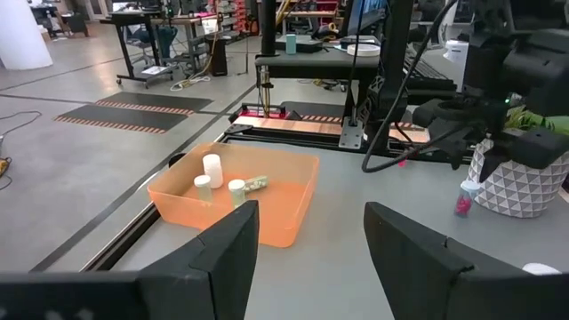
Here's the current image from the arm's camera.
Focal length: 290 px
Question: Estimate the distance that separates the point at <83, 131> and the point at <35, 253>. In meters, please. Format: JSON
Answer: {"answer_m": 1.63}

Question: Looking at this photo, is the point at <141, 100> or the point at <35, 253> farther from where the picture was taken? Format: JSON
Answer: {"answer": "point at <141, 100>"}

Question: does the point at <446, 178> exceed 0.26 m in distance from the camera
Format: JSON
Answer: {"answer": true}

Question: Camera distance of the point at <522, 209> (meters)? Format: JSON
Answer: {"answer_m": 0.47}

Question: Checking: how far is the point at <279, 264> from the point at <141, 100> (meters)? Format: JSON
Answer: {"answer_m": 3.64}

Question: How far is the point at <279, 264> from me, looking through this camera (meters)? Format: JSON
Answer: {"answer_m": 0.41}

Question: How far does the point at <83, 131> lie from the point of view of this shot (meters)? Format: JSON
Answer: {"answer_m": 2.76}

